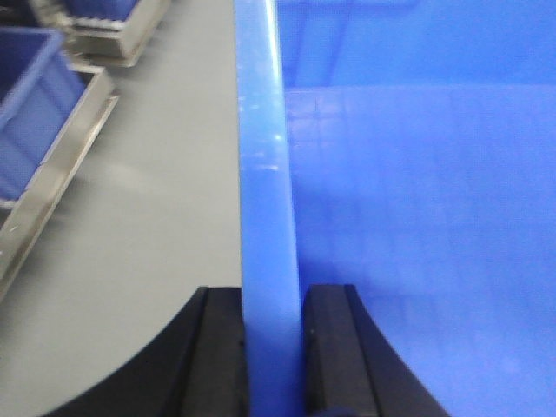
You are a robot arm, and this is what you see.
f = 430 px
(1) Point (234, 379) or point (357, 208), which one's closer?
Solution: Point (234, 379).
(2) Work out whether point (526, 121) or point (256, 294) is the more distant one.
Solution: Point (526, 121).
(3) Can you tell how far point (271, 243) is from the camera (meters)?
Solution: About 0.109m.
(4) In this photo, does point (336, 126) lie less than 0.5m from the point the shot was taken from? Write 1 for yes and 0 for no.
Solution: 1
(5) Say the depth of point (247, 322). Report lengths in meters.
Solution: About 0.096m.
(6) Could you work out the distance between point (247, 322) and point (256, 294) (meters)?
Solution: About 0.007m.
